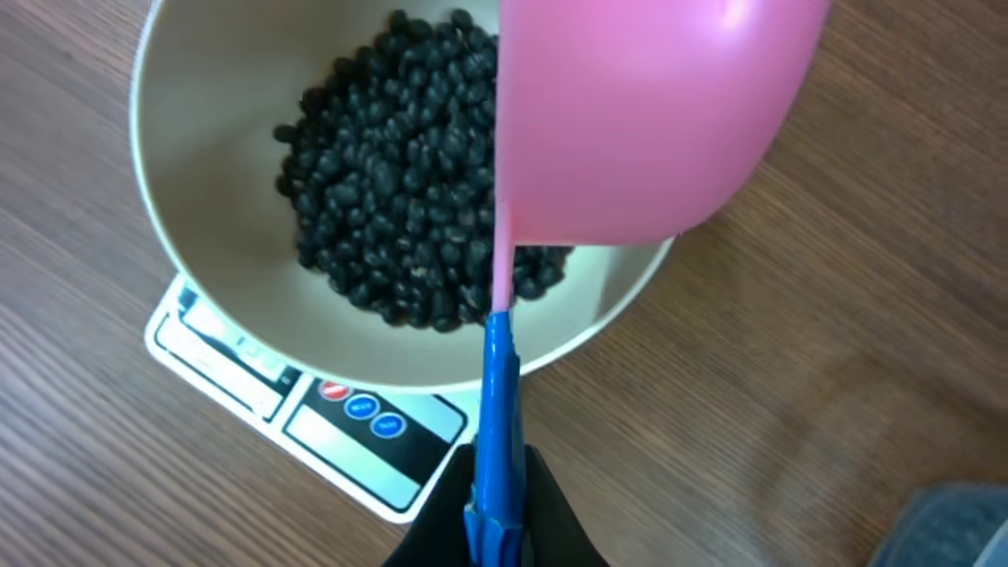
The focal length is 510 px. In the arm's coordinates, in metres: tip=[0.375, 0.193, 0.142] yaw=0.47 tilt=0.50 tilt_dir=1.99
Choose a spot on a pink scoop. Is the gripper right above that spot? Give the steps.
Pink scoop: at (646, 125)
Spot straight below the gripper: (489, 377)
Error right in the image ≈ 0.022 m
Error up in the image ≈ 0.058 m
Image right, in the arm's axes = (cos(yaw), sin(yaw)) = (cos(0.47), sin(0.47)) = (0.892, 0.453)
Image up, in the arm's axes = (-sin(yaw), cos(yaw)) = (-0.453, 0.892)
Move = error right × image right + error up × image up = 0.022 × (0.892, 0.453) + 0.058 × (-0.453, 0.892) = (-0.007, 0.062) m
New position = tip + move = (0.375, 0.193) + (-0.007, 0.062) = (0.368, 0.255) m
Distance to move = √((-0.007)² + 0.062²) = 0.062 m
Lined up (within 0.02 m)? 0.062 ≥ 0.02, so no
